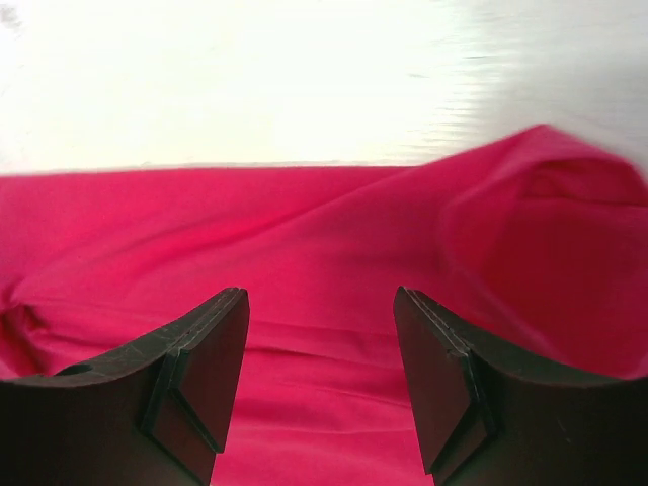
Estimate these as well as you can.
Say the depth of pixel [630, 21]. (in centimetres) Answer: 12.9 cm
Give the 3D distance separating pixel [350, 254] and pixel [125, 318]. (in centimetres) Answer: 16.6 cm
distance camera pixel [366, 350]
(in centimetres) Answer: 19.7 cm
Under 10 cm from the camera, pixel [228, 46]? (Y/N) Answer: N
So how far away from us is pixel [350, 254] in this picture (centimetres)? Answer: 18.7 cm
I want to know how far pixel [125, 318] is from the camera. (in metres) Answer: 0.259 m
